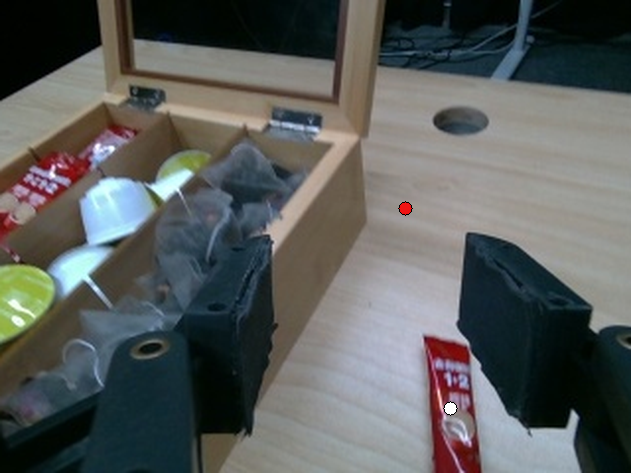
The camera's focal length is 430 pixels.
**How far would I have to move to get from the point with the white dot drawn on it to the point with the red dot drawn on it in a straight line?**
That's roughly 15.6 cm.

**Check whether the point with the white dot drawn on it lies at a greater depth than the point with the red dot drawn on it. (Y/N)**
N

